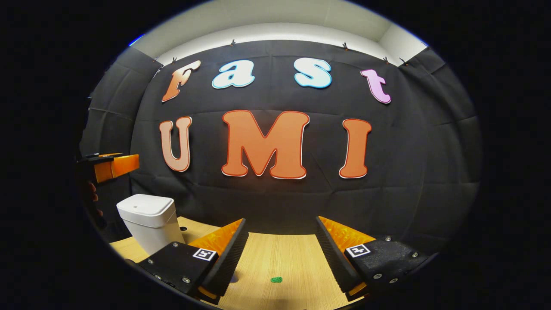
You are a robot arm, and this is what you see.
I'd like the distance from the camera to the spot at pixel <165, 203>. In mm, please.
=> 350
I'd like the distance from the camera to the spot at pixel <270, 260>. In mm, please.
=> 429
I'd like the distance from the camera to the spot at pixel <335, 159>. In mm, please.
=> 556
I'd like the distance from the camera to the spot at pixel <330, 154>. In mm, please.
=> 554
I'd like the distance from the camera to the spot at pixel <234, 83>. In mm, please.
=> 566
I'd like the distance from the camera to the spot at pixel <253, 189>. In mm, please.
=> 596
